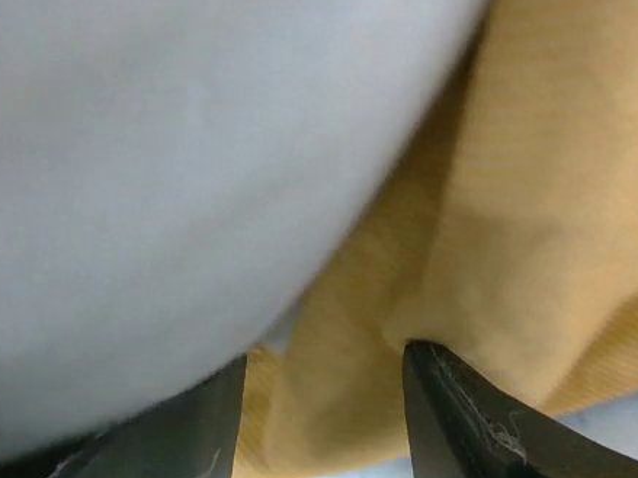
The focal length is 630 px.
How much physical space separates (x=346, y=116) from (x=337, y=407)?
8.0 centimetres

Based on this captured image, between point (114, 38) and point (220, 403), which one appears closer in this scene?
point (114, 38)

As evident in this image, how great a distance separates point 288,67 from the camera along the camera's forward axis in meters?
0.082

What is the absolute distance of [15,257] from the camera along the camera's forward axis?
7.3 cm

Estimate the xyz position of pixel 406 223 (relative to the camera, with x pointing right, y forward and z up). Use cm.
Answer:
(1.7, 12.5, 0.3)

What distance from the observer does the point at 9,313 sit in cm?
7.5

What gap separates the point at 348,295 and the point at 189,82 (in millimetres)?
70

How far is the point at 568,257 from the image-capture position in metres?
0.117

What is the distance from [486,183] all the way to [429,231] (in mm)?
17

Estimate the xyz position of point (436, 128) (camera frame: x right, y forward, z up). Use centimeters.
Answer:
(2.1, 11.5, 2.0)

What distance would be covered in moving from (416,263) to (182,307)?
0.054 m

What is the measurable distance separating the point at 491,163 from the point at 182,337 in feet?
0.197

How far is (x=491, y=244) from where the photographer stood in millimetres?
117

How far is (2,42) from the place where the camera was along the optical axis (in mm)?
62

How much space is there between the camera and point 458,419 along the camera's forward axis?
92 mm

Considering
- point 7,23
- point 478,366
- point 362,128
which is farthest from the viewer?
point 478,366

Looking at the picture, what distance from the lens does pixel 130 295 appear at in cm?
8.5

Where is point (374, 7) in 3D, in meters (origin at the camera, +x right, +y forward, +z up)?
(0.007, 0.084, 0.030)

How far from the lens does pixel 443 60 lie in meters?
0.102

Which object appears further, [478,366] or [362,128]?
[478,366]

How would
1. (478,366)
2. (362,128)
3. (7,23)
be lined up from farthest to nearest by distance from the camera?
(478,366) → (362,128) → (7,23)

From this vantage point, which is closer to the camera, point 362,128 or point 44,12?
point 44,12
